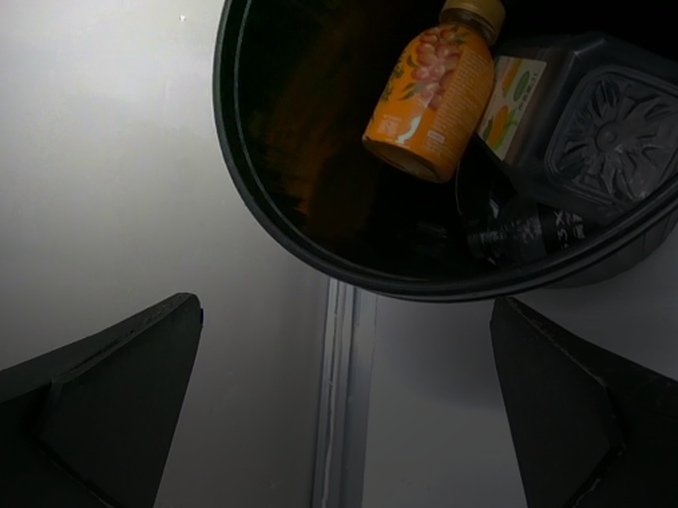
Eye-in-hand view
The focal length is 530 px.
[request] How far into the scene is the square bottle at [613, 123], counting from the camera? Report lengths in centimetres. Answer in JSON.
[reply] {"result_cm": 22.9}
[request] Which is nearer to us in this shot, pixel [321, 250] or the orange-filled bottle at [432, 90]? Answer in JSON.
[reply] {"result": "pixel [321, 250]"}
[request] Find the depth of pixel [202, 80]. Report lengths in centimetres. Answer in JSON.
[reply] {"result_cm": 42.8}
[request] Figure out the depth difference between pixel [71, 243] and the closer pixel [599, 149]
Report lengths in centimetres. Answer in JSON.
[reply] {"result_cm": 10.5}
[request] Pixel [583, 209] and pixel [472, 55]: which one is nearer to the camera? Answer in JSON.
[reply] {"result": "pixel [583, 209]"}
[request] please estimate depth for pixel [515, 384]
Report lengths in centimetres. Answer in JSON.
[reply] {"result_cm": 12.3}
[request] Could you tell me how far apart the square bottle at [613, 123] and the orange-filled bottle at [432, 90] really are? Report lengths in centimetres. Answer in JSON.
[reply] {"result_cm": 11.0}
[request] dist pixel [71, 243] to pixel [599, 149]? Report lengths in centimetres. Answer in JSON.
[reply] {"result_cm": 30.9}
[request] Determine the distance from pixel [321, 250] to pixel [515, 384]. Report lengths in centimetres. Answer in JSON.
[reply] {"result_cm": 11.3}
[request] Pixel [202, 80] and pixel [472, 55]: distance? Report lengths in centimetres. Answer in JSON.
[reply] {"result_cm": 22.5}
